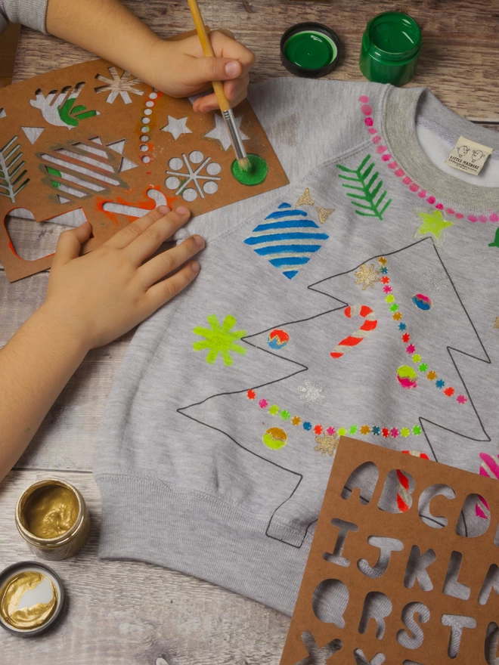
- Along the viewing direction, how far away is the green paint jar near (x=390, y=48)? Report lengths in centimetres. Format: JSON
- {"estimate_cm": 74.8}
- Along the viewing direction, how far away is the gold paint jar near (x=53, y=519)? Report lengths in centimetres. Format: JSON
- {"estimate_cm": 63.5}
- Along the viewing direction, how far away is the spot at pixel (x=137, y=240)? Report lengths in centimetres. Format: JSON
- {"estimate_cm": 69.0}
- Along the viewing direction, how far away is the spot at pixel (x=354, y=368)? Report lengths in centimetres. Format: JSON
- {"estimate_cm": 67.2}
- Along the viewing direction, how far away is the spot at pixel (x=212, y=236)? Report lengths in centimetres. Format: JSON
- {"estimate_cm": 70.3}
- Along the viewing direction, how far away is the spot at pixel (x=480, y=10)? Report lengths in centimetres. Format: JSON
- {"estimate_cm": 78.3}
